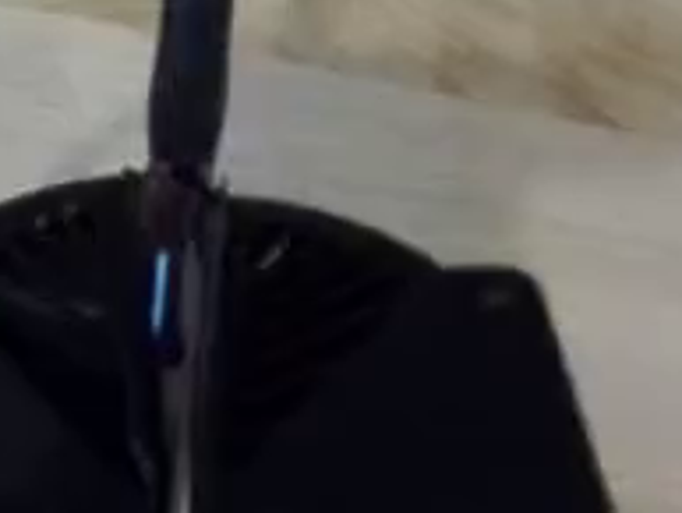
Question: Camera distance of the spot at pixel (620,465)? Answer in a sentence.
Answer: The camera is 15.0 in from the spot at pixel (620,465).

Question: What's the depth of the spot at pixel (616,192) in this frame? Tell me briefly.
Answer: About 14.8 in from the camera.

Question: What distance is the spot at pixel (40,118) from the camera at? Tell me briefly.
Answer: Close to 13.9 in.

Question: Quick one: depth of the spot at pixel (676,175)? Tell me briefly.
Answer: Around 14.8 in.

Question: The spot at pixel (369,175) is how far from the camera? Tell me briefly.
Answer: 14.4 in, roughly.

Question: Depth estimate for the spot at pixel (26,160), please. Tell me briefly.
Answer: Estimated at 13.9 in.

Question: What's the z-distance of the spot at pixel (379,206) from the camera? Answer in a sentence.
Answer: It's about 14.4 in away.

